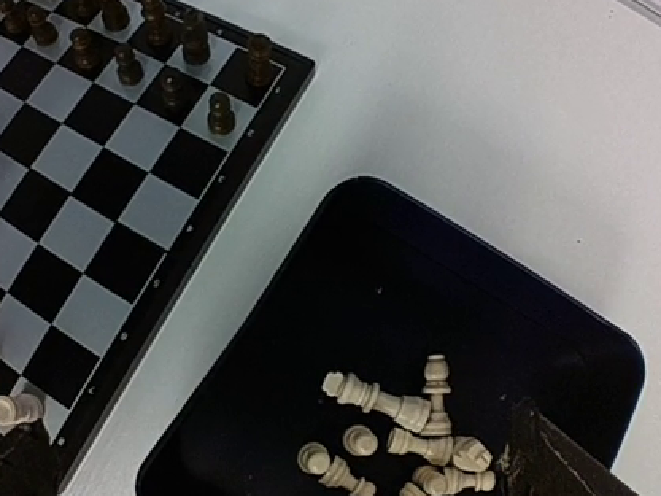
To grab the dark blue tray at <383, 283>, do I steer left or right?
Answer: Looks like right.
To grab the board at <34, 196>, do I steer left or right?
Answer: Looks like left.
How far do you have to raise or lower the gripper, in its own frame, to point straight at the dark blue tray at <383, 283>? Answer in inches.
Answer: Move 3.5 inches down.
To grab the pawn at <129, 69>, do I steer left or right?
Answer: Looks like left.
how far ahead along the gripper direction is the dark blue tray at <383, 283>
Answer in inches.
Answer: It's 6.7 inches.
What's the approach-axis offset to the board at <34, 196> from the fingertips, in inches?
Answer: Close to 7.5 inches.
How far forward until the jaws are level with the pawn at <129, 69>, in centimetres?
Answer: The pawn at <129, 69>: 24.0 centimetres.
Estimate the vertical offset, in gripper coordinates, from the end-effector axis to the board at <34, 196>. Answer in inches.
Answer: Move 1.8 inches down.
